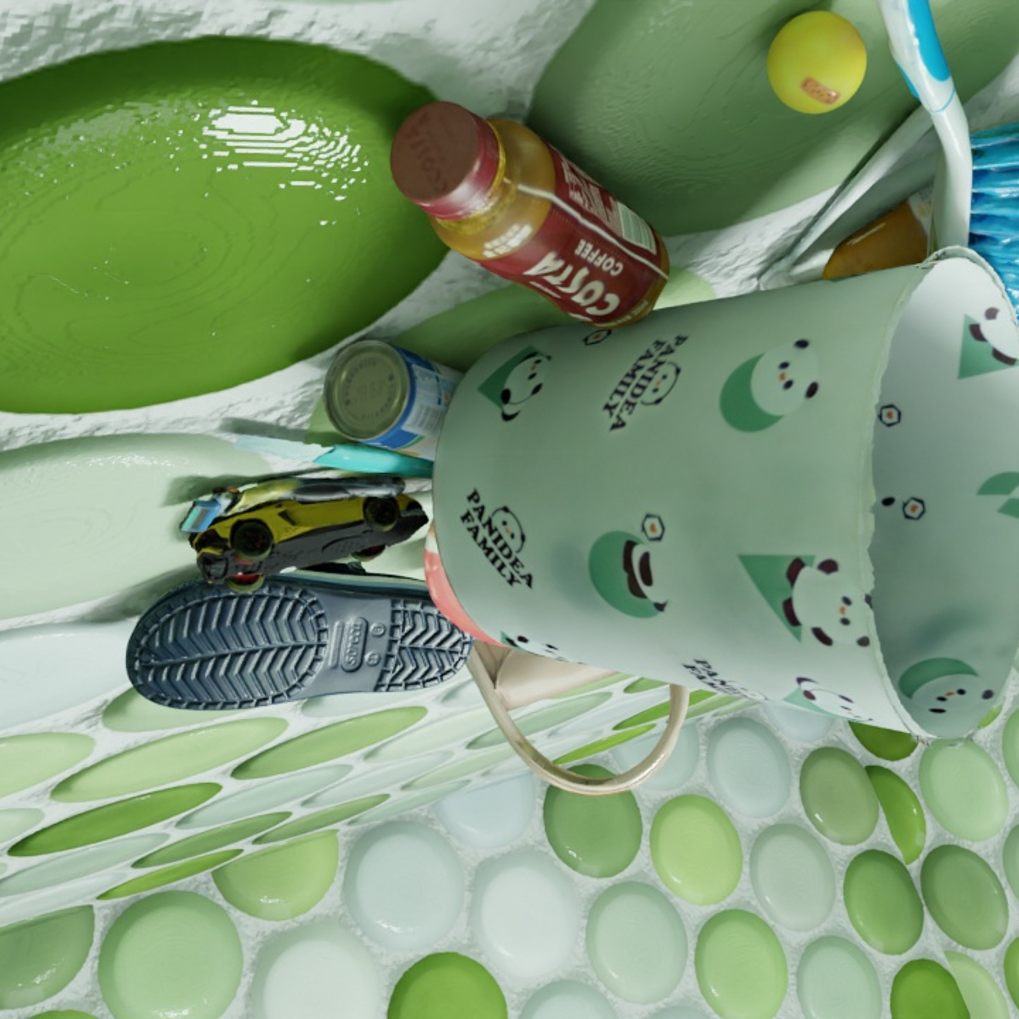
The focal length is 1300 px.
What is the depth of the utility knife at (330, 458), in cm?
79.7
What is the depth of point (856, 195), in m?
0.698
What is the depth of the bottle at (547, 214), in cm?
55.9
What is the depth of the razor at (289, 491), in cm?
80.2
